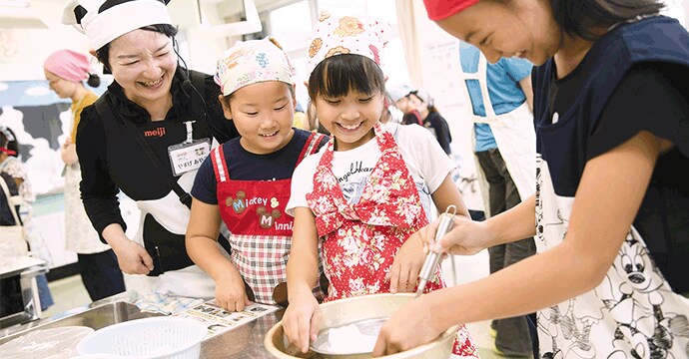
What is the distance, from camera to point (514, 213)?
96 centimetres

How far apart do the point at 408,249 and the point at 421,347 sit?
370 mm

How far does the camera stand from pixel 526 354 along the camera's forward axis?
257 centimetres

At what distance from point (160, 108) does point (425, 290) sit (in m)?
0.85

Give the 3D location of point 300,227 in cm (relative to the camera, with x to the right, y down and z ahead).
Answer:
(-9, 10, 115)

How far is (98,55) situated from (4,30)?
182 inches

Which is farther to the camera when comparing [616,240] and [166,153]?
[166,153]

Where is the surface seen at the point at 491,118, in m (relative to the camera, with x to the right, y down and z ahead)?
(0.67, -0.28, 2.48)

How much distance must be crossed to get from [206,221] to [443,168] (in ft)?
1.91

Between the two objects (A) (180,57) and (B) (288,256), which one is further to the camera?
(A) (180,57)

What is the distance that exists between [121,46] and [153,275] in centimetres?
60

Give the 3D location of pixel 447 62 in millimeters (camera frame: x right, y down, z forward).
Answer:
(966, -1097, 5125)

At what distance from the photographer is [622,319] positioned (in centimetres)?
72

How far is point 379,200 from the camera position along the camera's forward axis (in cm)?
109

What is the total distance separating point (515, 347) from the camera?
258 cm

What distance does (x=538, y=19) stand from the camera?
2.16 ft

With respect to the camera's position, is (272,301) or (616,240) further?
(272,301)

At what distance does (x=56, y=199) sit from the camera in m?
5.37

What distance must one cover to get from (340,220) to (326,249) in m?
0.08

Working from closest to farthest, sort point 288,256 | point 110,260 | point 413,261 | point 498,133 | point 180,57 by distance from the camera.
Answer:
point 413,261 → point 288,256 → point 180,57 → point 498,133 → point 110,260

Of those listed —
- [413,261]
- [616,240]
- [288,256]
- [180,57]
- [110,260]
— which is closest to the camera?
[616,240]

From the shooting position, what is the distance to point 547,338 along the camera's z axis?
90 cm

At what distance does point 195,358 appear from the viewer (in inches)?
34.1
